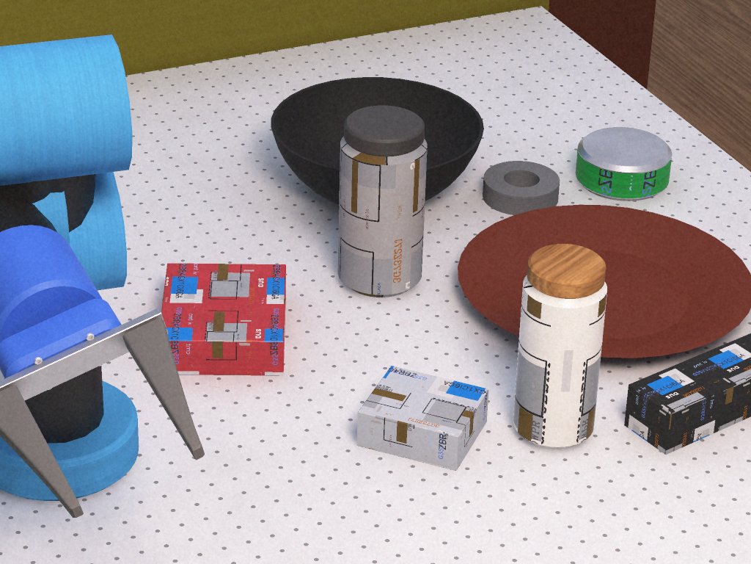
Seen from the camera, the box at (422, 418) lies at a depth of 1.52 metres.
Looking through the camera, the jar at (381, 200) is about 1.67 metres away.
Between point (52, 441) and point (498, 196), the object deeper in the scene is point (498, 196).
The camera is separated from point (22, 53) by 1.31 metres.
